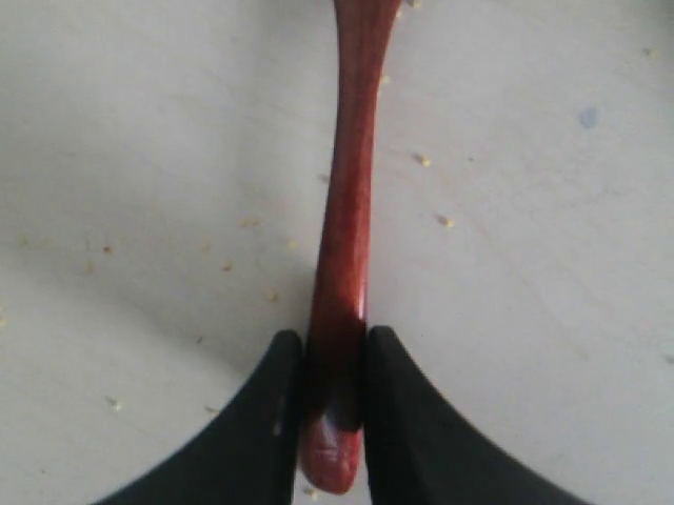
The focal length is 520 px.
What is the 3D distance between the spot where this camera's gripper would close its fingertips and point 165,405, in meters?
0.041

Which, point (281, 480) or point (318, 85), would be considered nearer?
point (281, 480)

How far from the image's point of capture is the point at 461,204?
10.9 centimetres

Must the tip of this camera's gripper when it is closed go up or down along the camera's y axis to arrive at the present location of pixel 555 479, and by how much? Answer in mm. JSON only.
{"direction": "down", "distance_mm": 23}

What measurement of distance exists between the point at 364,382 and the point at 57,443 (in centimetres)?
8.1

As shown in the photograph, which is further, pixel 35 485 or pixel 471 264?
pixel 35 485

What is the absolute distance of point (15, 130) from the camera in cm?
11.7

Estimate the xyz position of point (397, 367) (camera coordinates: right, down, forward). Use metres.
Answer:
(0.012, 0.026, 0.097)

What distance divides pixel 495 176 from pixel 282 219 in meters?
0.046

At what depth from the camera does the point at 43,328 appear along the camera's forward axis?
0.407 feet

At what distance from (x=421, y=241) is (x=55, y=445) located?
0.102m

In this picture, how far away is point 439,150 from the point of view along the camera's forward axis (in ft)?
0.354

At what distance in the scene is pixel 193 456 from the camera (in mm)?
70

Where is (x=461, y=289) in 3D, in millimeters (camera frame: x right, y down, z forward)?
(27, 13, 112)

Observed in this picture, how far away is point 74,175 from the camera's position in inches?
4.62

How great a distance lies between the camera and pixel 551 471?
116 millimetres

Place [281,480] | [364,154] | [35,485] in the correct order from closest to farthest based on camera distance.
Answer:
[281,480] < [364,154] < [35,485]

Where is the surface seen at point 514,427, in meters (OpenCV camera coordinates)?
(0.040, 0.043, 0.115)

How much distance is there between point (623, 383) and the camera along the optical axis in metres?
0.111

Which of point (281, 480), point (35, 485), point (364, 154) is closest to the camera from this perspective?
point (281, 480)

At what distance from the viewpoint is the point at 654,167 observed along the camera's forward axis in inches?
4.08

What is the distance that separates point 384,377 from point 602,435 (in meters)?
0.055

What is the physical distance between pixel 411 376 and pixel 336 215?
0.034m

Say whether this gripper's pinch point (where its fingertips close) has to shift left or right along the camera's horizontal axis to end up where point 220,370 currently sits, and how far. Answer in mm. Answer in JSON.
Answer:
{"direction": "left", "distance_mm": 26}

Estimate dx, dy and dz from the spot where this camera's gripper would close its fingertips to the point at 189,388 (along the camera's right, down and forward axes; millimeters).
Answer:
(-34, 5, 2)

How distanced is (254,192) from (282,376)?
0.041 meters
